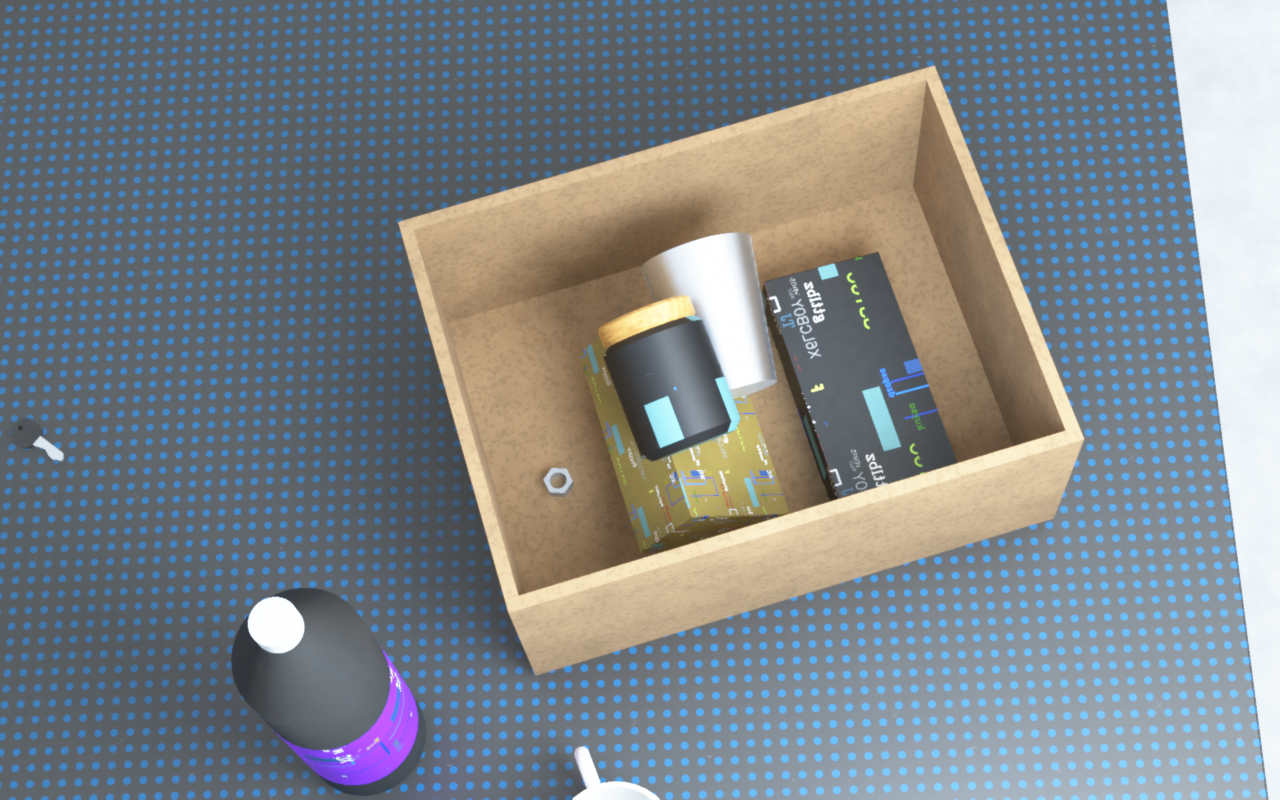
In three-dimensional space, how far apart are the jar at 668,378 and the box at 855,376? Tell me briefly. The Euclidean distance from the jar at 668,378 to the box at 855,376 measures 0.7 feet.
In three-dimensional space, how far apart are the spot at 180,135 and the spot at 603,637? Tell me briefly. The Euclidean distance from the spot at 180,135 to the spot at 603,637 measures 1.9 feet.
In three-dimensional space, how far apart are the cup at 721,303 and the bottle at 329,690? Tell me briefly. The Euclidean distance from the cup at 721,303 to the bottle at 329,690 measures 1.3 feet.
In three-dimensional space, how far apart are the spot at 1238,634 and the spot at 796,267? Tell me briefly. The Euclidean distance from the spot at 1238,634 to the spot at 796,267 measures 1.4 feet.
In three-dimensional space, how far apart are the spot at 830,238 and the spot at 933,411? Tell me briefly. The Euclidean distance from the spot at 830,238 to the spot at 933,411 measures 0.6 feet.
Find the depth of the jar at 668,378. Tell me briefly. Looking through the camera, the jar at 668,378 is about 4.8 feet away.
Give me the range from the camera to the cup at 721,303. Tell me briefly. From the lens, the cup at 721,303 is about 5.0 feet away.
